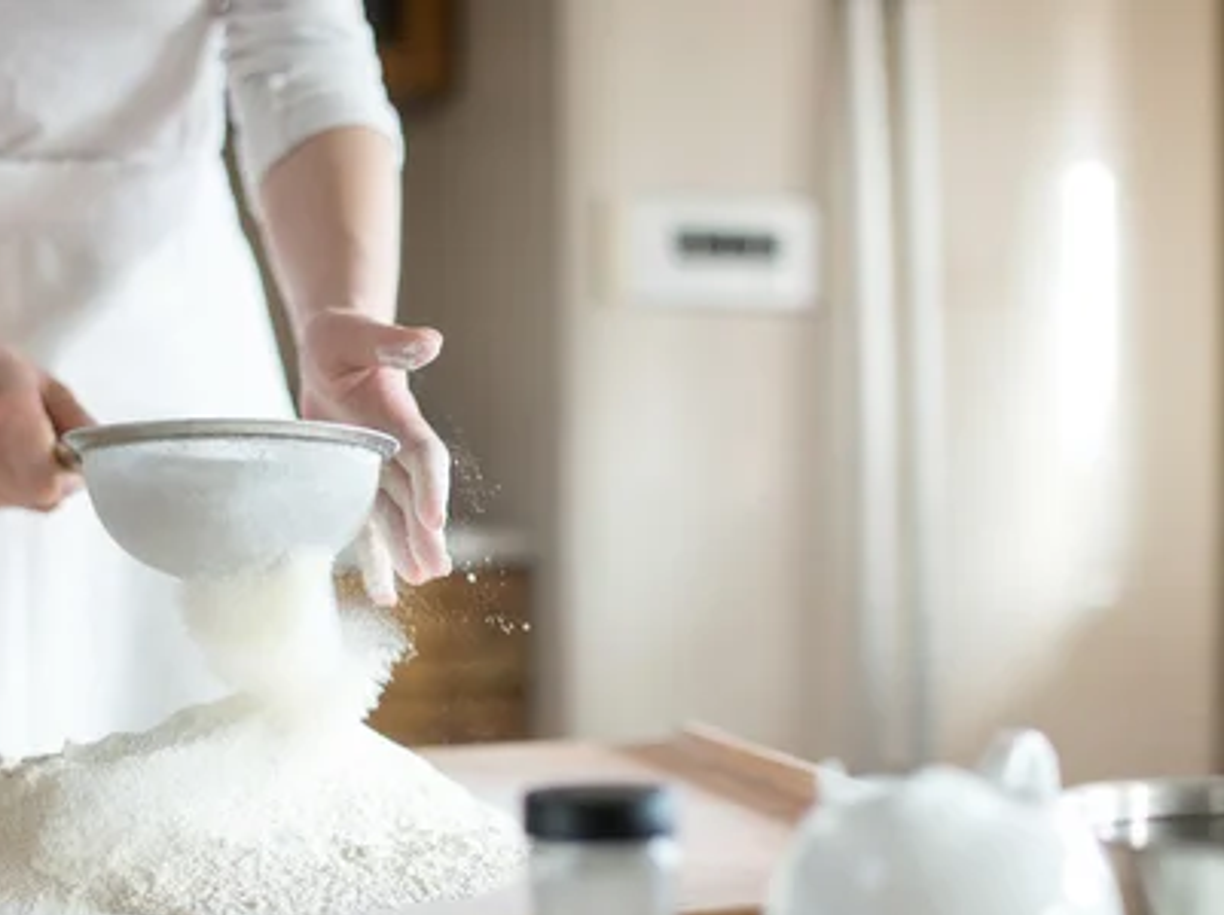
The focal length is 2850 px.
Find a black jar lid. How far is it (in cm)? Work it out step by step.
Location: (599, 812)
Edge pixels: (523, 815), (673, 809)
Apparent size = √((673 - 523)² + (815 - 809)²) = 150 px
Physical size ≈ 4.7 cm
Distance from the camera = focal length × physical size / apparent size = 2850 × 4.7 / 150 = 89.3 cm
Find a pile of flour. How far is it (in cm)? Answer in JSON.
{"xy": [209, 794], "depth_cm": 118.7}
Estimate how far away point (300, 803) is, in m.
1.193
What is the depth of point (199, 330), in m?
1.671
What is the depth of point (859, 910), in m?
0.869
